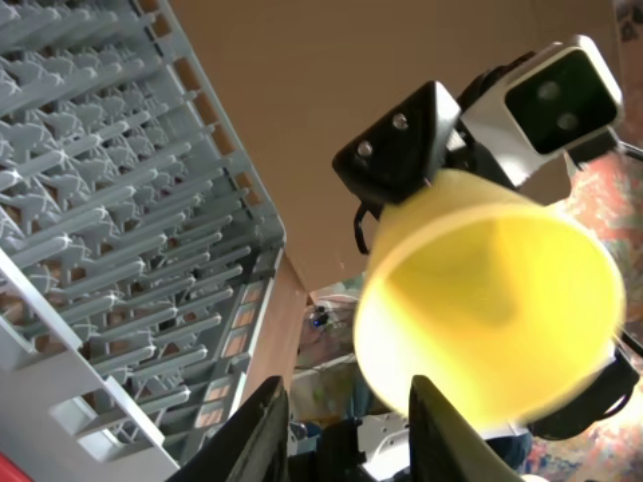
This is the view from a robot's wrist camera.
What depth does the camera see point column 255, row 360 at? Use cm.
70.0 cm from the camera.

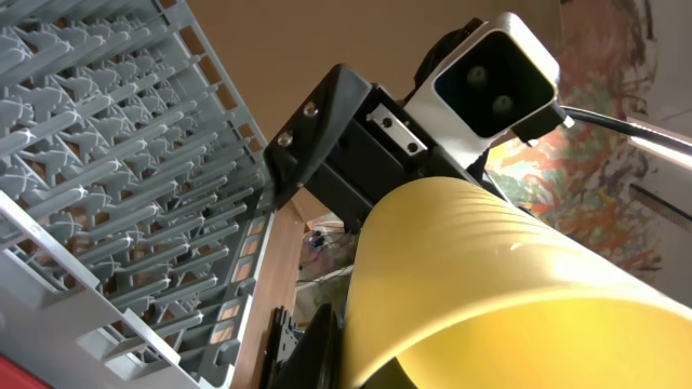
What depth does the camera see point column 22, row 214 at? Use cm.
21.6 cm from the camera.

